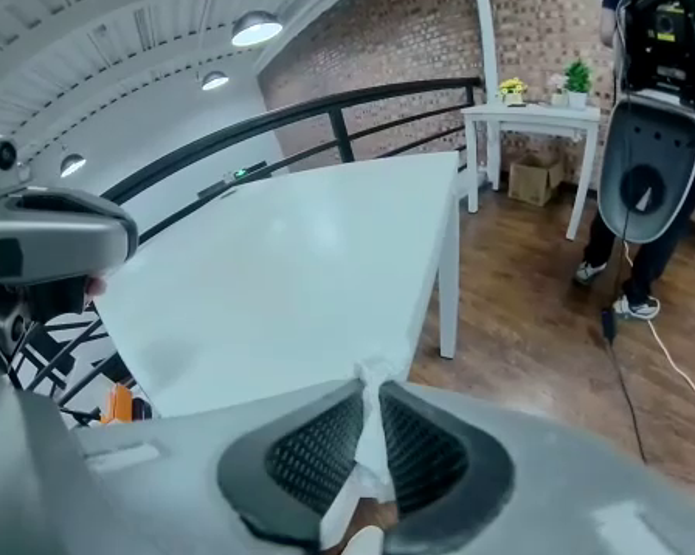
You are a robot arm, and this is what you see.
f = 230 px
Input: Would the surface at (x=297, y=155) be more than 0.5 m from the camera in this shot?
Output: yes
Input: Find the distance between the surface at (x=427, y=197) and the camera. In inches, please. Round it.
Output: 12 in
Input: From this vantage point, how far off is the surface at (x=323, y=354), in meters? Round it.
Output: 0.16 m
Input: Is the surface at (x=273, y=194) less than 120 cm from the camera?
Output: yes
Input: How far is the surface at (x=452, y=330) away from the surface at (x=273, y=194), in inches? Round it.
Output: 29 in
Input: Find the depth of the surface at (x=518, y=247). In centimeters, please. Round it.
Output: 120 cm
